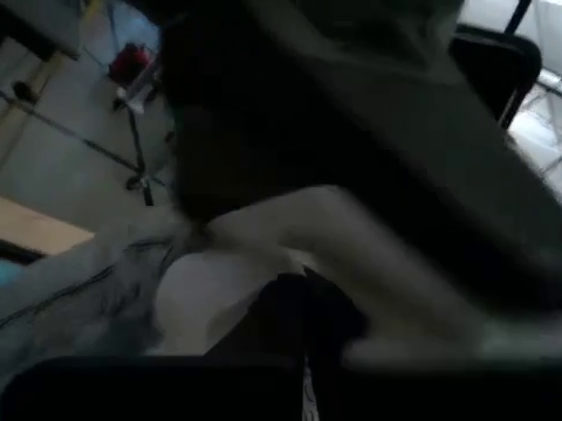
Distance, point (350, 61) to point (182, 117)? In centimeters, please. Digits only.
4.6
What depth would a depth sensor at the camera report for point (451, 76)? In centimeters, please. Digits only.
6.5
Who's farther from the camera here, point (182, 117) or point (350, 61)?
point (182, 117)
Of the two, point (33, 164) and point (107, 131), which is closest to the camera?
point (33, 164)
From where this photo was taken, how far away is point (125, 105)? In centimeters, please. Digits only.
326.7
Depth reading at point (305, 20)? In centimeters, please. Digits only.
6.7
